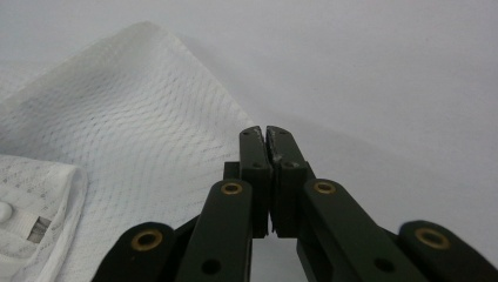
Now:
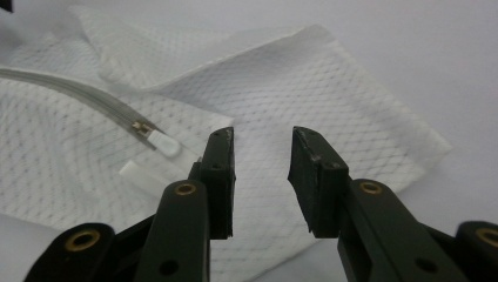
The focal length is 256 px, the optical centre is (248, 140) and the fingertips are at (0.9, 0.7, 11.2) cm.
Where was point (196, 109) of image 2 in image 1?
[29, 161]
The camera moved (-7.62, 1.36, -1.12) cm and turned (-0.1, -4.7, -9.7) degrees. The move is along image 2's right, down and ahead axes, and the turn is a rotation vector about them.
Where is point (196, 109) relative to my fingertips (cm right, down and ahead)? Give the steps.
Same point in image 1: (29, 161)
Lens distortion: small
Without the rotation = (29, 161) rotated by (0.1, 4.7, 9.7) degrees = (63, 126)
Parallax in x = 63 - 196 = -133 px
Pixels from centre = 63 - 248 = -185 px
Depth = (focal length * move right - pixels from centre * move ahead) / parallax = (256 * (-7.62) - (-185) * (-1.12)) / (-133) = (-1950.72 - 207.2) / (-133) = -2157.92 / (-133) = 16.2 cm
Right of the camera = (x - centre x) * depth / focal length = (196 - 248) * 16.2 / 256 = -3.3 cm
Down from the camera = (y - centre y) * depth / focal length = (109 - 140) * 16.2 / 256 = -2.0 cm
From the fingertips = (right, down, depth) - fingertips = (-3.3, -2.0, 16.2) - (0.9, 0.7, 11.2) = (-4.2, -2.7, 5.0) cm
Is that point where the fingertips would close? no
